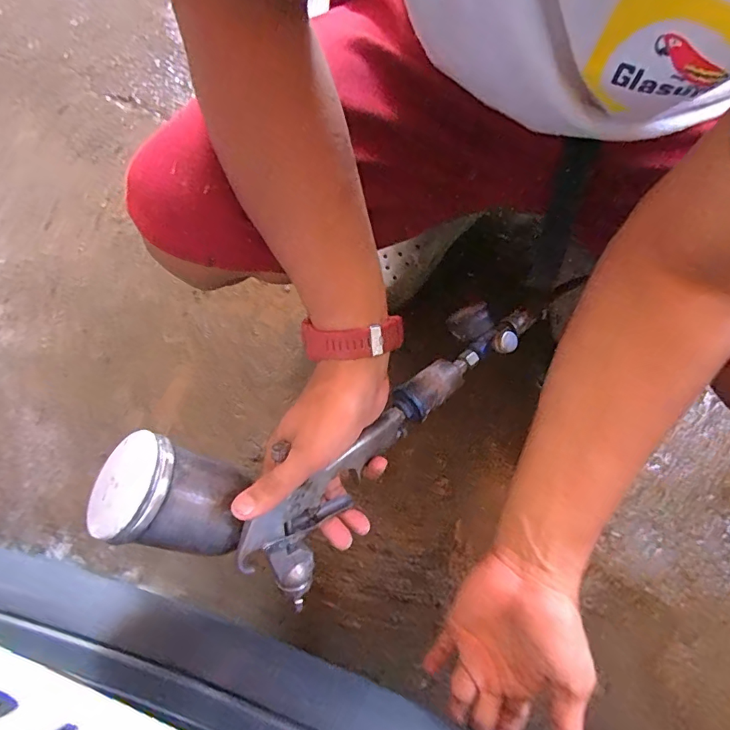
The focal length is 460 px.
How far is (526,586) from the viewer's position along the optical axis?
33.5cm

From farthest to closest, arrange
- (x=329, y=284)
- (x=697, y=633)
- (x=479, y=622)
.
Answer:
(x=697, y=633), (x=479, y=622), (x=329, y=284)

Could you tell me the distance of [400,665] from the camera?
21.42 inches

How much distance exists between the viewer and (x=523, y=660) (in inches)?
13.69

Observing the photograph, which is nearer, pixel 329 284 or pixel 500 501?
pixel 329 284

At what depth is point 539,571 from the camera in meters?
0.34

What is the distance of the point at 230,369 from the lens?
0.69m

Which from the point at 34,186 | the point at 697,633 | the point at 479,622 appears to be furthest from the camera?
the point at 34,186

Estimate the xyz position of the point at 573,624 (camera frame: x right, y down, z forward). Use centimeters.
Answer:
(14.9, 18.6, 32.8)

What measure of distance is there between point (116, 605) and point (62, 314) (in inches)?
19.05

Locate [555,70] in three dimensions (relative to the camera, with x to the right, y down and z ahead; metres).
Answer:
(0.110, -0.171, 0.266)

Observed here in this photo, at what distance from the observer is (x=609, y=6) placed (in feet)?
0.70

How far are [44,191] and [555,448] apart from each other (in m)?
0.89

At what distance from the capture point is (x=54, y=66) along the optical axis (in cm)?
86.4

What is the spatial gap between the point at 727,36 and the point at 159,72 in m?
0.93

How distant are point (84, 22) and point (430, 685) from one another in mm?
1244

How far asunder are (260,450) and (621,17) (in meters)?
0.58

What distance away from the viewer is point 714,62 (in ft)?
0.72

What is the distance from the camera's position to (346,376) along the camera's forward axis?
329mm

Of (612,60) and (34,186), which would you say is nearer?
(612,60)

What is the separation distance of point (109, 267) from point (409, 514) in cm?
60.9

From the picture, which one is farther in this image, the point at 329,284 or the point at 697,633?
the point at 697,633

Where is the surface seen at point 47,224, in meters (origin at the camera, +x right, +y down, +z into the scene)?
(-0.527, -0.234, 0.763)
